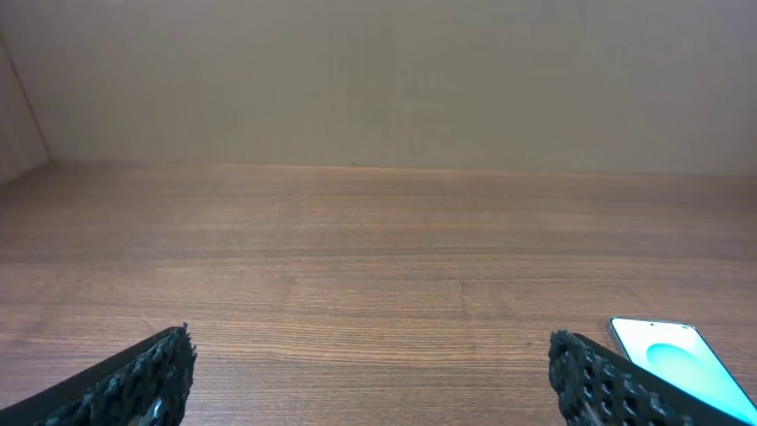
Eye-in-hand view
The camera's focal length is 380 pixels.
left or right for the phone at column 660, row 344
It's right for the phone at column 660, row 344.
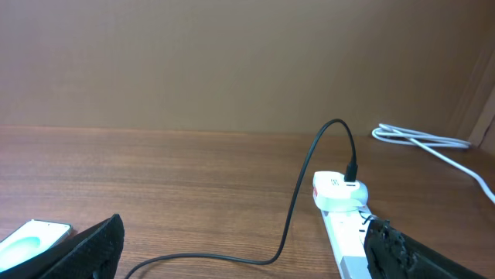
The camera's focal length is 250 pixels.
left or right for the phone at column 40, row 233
It's left for the phone at column 40, row 233.
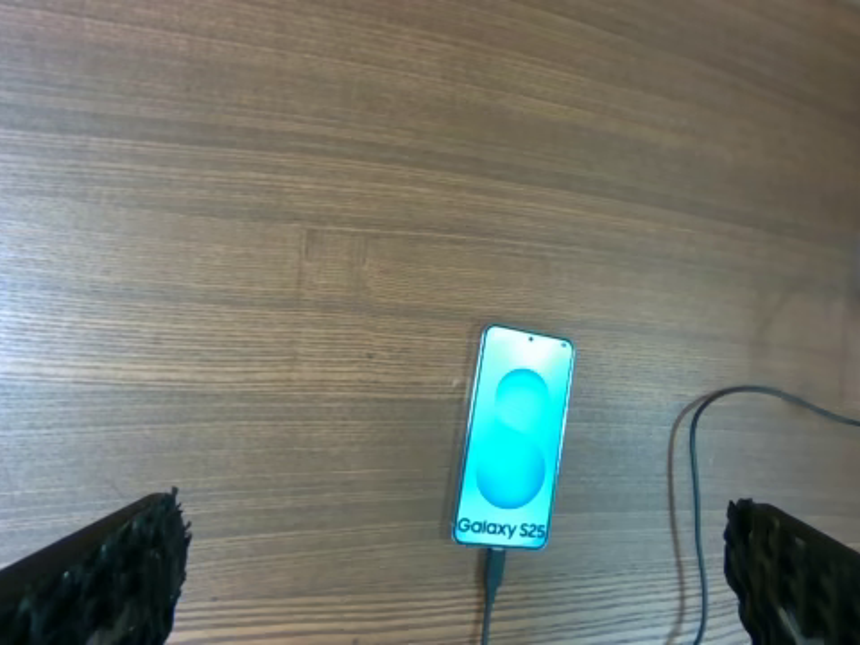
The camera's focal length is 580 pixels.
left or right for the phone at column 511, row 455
It's right for the phone at column 511, row 455.
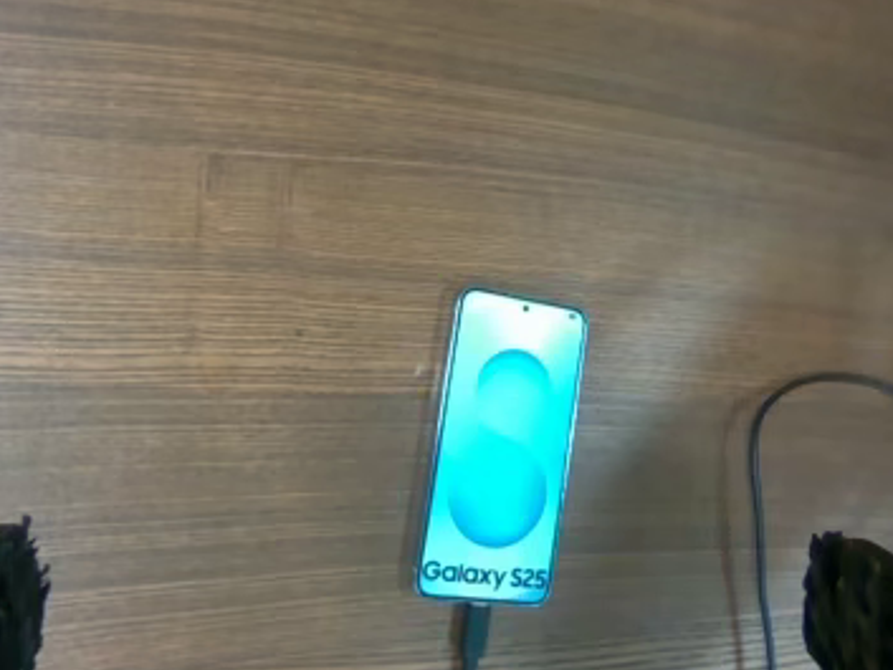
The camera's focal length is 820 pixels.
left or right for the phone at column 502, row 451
It's right for the phone at column 502, row 451.
